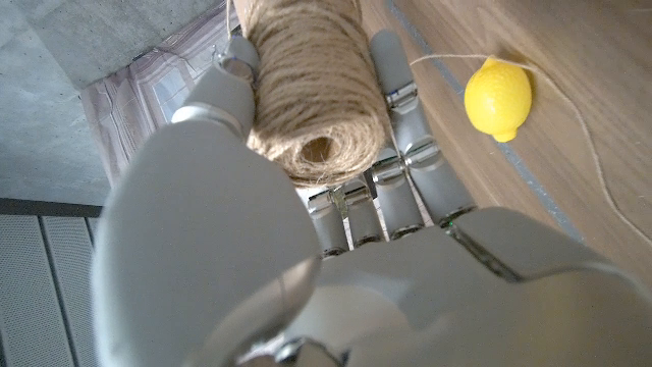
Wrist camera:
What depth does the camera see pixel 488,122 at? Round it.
26 centimetres.
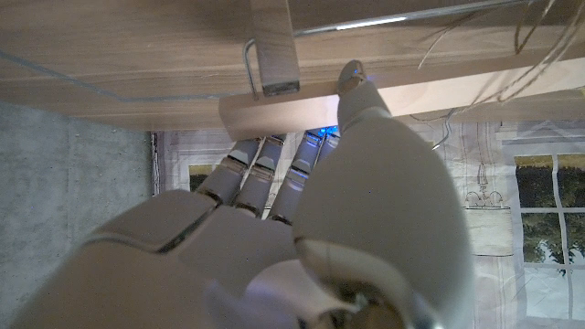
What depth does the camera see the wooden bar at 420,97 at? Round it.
14 centimetres.
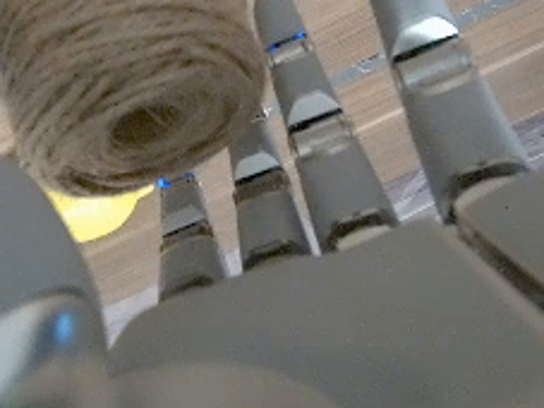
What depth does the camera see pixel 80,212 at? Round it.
28 centimetres.
